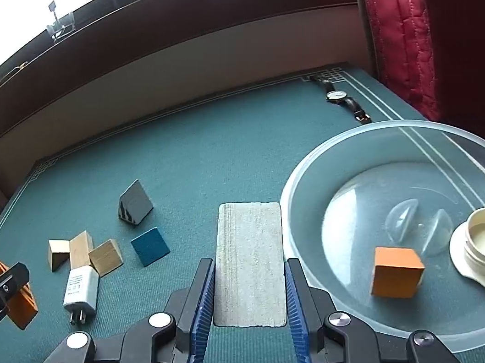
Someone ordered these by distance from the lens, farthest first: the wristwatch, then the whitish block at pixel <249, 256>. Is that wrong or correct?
correct

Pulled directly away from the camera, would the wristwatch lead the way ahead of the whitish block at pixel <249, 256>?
yes

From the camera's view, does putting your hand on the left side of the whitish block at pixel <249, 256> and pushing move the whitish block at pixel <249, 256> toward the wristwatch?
yes

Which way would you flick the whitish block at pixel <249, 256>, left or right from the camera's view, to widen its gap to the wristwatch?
left

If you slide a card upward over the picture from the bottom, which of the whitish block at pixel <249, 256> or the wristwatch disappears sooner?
the whitish block

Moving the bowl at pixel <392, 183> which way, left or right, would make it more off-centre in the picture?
right

